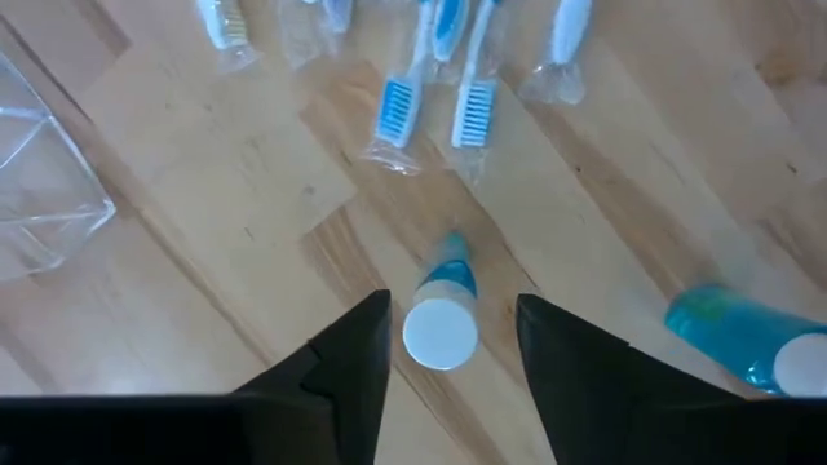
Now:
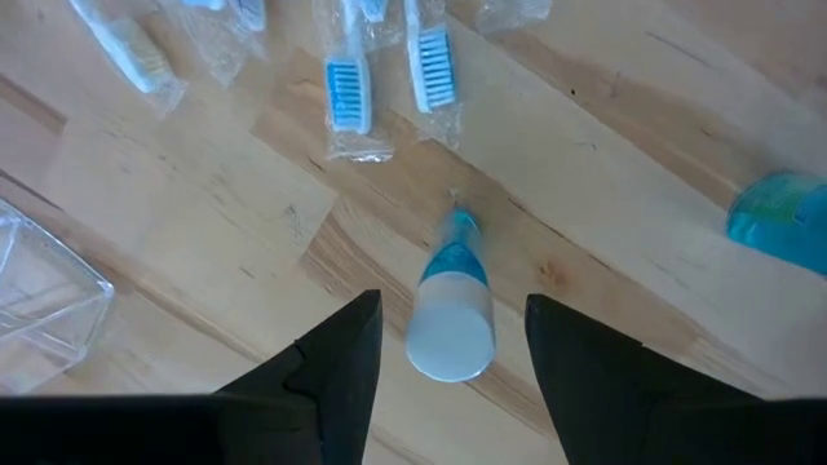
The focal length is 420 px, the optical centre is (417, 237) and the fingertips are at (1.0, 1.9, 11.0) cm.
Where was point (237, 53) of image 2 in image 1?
[315, 44]
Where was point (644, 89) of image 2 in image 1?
[633, 186]
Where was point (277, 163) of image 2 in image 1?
[312, 147]
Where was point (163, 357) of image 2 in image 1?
[138, 288]
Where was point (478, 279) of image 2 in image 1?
[472, 293]
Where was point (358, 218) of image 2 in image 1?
[367, 217]
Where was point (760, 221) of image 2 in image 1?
[693, 318]
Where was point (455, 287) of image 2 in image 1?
[455, 294]
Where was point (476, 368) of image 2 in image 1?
[458, 360]
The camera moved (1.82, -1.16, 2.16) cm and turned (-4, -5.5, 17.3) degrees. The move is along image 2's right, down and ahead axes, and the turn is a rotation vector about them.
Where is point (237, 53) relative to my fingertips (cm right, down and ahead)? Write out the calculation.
Same point in image 1: (315, 44)
Lens distortion: small
With the camera's turn undone = (315, 44) rotated by (4, 5.5, -17.3) degrees = (297, 47)
Shift in x = 297 − 237 = 60 px
Pixels from centre = 297 − 417 = -120 px
Depth = (focal length × move right − pixels from centre × move ahead) ÷ shift = (420 × 1.82 − (-120) × 2.16) ÷ 60 = (764.4 − (-259.2)) ÷ 60 = 1023.6 ÷ 60 = 17.1 cm
Right of the camera = (x − centre x) × depth ÷ focal length = (237 − 417) × 17.1 ÷ 420 = -7.3 cm
Down from the camera = (y − centre y) × depth ÷ focal length = (53 − 237) × 17.1 ÷ 420 = -7.5 cm
From the fingertips = (right, down, depth) − fingertips = (-7.3, -7.5, 17.1) − (1.0, 1.9, 11.0) = (-8.3, -9.4, 6.1) cm
Between the fingers? no
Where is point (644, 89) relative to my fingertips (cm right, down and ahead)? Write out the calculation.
Same point in image 1: (633, 186)
Lens distortion: small
With the camera's turn undone = (633, 186) rotated by (4, 5.5, -17.3) degrees = (658, 80)
Shift in x = 658 − 644 = 14 px
Pixels from centre = 658 − 417 = 241 px
Depth = (focal length × move right − pixels from centre × move ahead) ÷ shift = (420 × 1.82 − 241 × 2.16) ÷ 14 = (764.4 − 520.56) ÷ 14 = 243.84 ÷ 14 = 17.4 cm
Right of the camera = (x − centre x) × depth ÷ focal length = (644 − 417) × 17.4 ÷ 420 = 9.4 cm
Down from the camera = (y − centre y) × depth ÷ focal length = (89 − 237) × 17.4 ÷ 420 = -6.1 cm
From the fingertips = (right, down, depth) − fingertips = (9.4, -6.1, 17.4) − (1.0, 1.9, 11.0) = (8.4, -8.0, 6.4) cm
Between the fingers? no
